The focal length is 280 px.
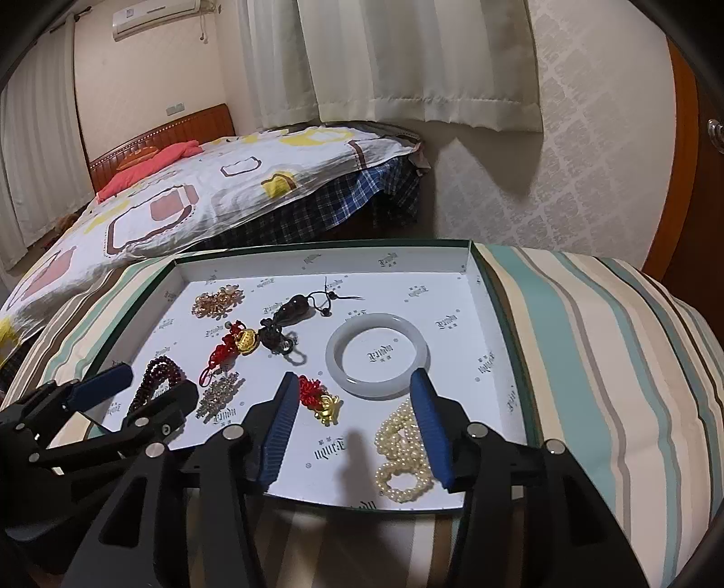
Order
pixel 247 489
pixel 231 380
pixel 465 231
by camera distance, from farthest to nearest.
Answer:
pixel 465 231, pixel 231 380, pixel 247 489

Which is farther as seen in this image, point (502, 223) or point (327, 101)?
point (327, 101)

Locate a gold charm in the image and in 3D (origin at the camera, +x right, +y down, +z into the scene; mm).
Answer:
(317, 398), at (-22, 53, 159)

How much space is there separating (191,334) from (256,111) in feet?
5.099

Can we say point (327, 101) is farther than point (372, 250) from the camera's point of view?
Yes

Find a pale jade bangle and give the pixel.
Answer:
(376,388)

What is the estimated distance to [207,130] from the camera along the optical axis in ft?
5.920

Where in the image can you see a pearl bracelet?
[403, 452]

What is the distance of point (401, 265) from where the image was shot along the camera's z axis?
25.0 centimetres

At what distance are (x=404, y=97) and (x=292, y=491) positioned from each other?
2.743 feet

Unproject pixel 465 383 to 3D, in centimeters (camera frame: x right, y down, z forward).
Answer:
(7.2, 4.7, 16.4)

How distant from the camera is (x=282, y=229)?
0.673m

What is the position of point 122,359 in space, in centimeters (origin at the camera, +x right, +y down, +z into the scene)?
(-22.3, 4.8, 19.6)

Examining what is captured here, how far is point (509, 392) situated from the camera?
13.8 centimetres

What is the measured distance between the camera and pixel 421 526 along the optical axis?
0.105 m

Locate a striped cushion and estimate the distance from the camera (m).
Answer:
(588,339), 0.169 m

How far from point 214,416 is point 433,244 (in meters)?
0.222

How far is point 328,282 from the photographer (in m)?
0.256

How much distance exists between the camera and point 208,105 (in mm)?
1724

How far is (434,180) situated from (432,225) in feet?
0.547

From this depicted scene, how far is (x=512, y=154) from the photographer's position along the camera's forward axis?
52.4 centimetres
